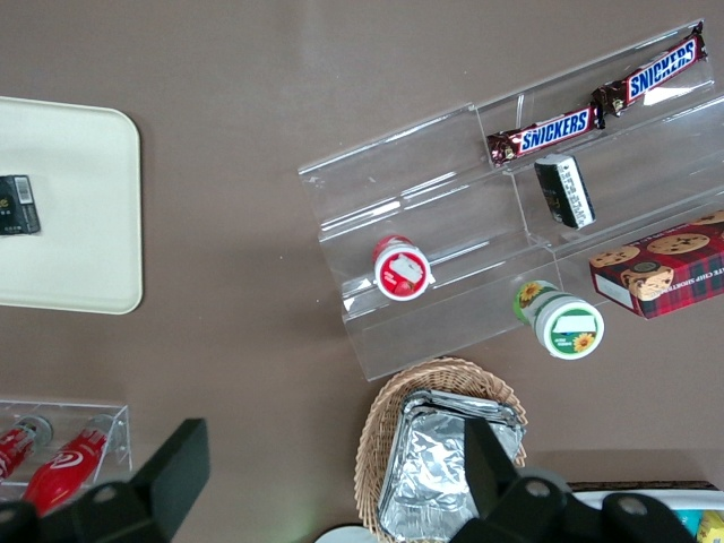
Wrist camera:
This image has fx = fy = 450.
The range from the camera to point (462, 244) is 23.1 in.
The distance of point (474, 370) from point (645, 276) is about 10.8 in.
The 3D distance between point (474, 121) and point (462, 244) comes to 6.1 in.
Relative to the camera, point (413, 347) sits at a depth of 19.7 in.
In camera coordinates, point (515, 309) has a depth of 17.9 in.
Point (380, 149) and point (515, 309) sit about 9.8 in from each other.
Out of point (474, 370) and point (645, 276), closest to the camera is point (645, 276).
